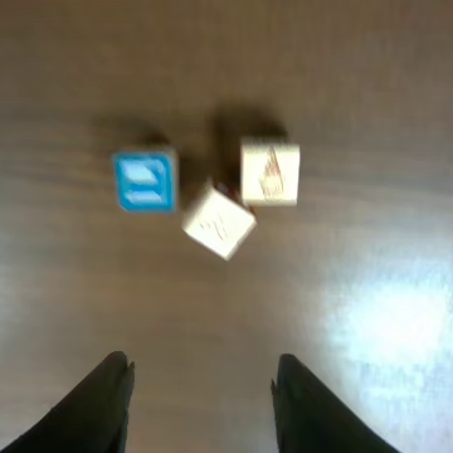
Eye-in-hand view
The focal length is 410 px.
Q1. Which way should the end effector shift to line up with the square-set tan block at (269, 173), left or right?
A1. Right.

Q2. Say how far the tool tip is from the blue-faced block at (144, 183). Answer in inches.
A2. Approximately 6 in.

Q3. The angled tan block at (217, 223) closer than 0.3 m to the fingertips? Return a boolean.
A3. True

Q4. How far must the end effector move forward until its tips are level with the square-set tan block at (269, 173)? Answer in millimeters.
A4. Approximately 145 mm.

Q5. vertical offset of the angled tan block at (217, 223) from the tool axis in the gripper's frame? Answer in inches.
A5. Down 1 in.

